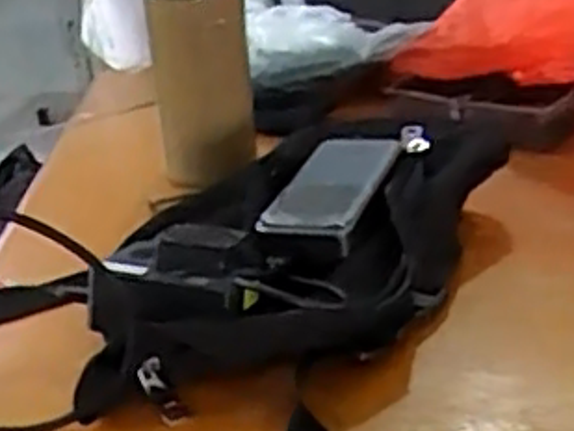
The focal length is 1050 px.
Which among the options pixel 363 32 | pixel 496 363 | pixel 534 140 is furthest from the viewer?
pixel 363 32

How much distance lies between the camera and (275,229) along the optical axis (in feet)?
1.813

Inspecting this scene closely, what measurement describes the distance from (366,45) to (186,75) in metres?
0.162

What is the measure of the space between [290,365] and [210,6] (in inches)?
11.16

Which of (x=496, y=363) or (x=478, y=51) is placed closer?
(x=496, y=363)

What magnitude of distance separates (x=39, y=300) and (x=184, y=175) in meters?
0.201

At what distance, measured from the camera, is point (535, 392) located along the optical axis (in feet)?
1.600

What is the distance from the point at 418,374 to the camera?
1.678ft

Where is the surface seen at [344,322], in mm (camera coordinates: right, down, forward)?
(26, 49, 485)

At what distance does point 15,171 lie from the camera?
74.01 inches

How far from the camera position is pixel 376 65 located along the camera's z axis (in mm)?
803

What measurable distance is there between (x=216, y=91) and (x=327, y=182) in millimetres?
151

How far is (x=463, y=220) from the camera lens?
2.084 feet

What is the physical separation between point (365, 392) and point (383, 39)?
38.0 centimetres

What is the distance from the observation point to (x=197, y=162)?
2.397 feet

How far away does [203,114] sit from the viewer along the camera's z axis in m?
0.720

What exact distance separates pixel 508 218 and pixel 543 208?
0.029 meters

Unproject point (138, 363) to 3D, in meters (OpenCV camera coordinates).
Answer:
(-0.070, 0.069, 0.491)

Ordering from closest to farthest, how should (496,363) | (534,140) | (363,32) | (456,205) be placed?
(496,363) < (456,205) < (534,140) < (363,32)

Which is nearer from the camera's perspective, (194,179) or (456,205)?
(456,205)

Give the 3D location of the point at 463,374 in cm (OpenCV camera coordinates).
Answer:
(8.3, 7.5, 51.0)

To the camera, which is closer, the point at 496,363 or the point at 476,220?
the point at 496,363

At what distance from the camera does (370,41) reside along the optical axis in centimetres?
80.6
